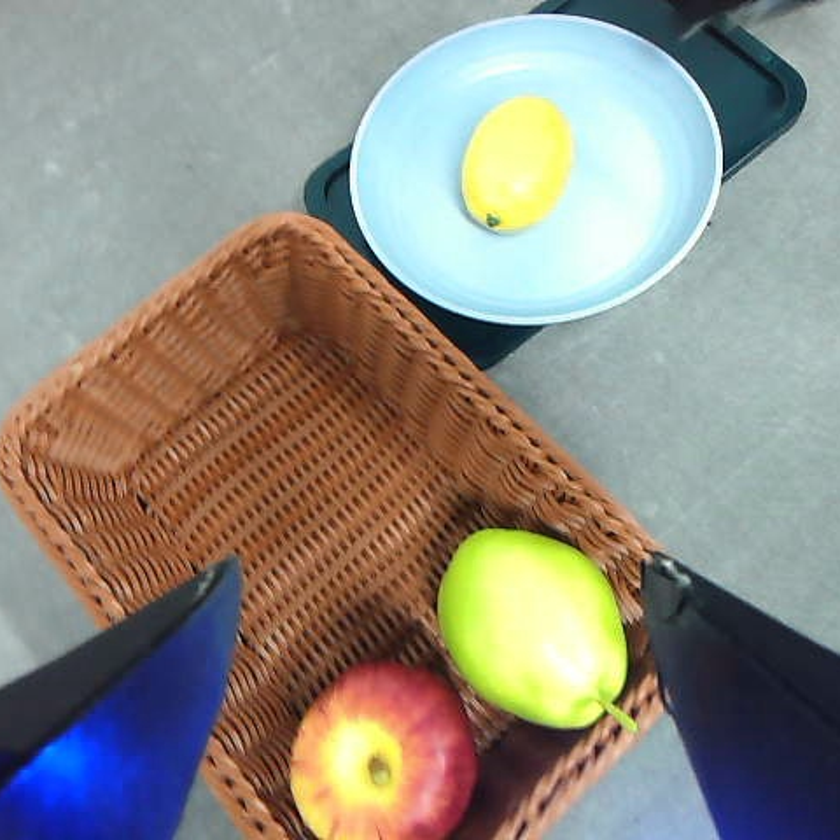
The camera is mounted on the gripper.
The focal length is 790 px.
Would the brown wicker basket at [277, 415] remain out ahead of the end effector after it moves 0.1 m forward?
Yes.
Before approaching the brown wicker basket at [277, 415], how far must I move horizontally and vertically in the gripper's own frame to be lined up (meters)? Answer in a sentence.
The sideways and vertical offset from the gripper's axis to the brown wicker basket at [277, 415] is 0.089 m to the left and 0.074 m down.
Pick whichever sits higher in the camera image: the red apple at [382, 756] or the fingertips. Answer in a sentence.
In the camera image, the fingertips appear higher than the red apple at [382, 756].
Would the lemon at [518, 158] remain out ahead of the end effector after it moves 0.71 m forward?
No.
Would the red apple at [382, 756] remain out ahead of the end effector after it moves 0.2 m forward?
No.
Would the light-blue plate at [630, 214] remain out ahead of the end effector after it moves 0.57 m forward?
No.
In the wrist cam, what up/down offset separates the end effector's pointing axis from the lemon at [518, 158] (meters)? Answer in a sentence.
In the wrist view, the vertical jog that puts the tool tip in line with the lemon at [518, 158] is 0.055 m up.
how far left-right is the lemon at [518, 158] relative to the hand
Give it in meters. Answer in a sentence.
I need to move sideways to line up with the lemon at [518, 158], and the move is 0.040 m to the right.
